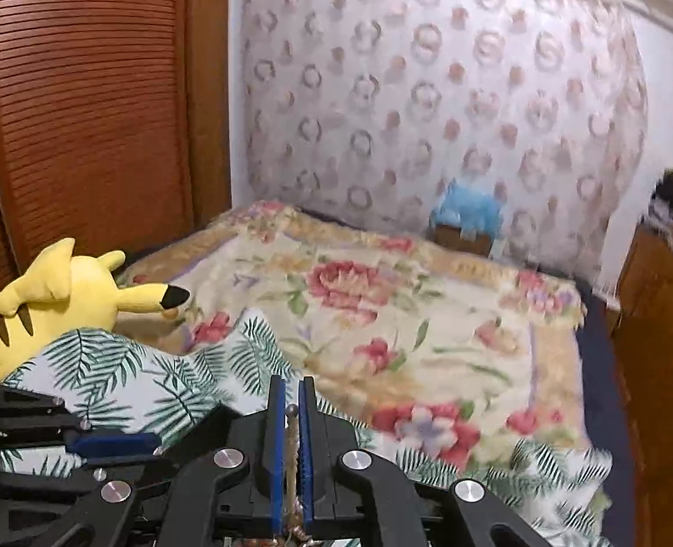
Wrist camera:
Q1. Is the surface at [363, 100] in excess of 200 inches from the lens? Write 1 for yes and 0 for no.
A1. 0

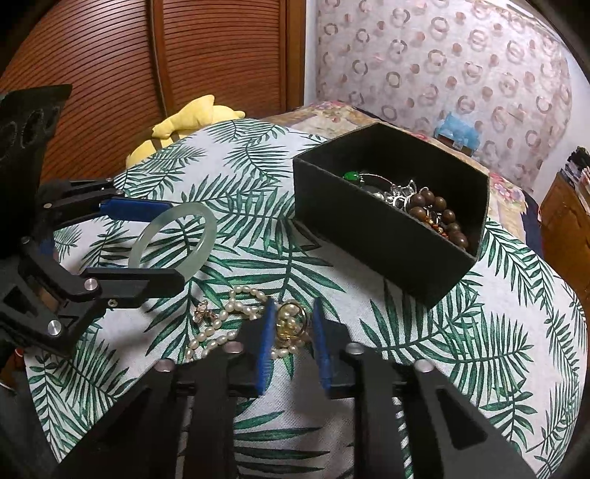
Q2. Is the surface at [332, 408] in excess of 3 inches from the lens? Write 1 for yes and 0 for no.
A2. 1

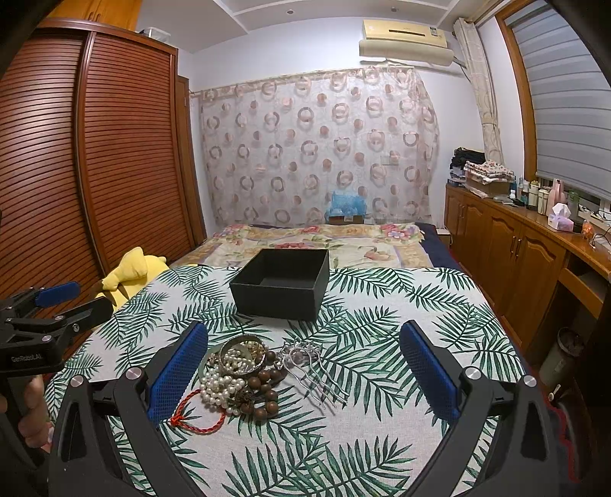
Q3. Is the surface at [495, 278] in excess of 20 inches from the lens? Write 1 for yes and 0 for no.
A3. 1

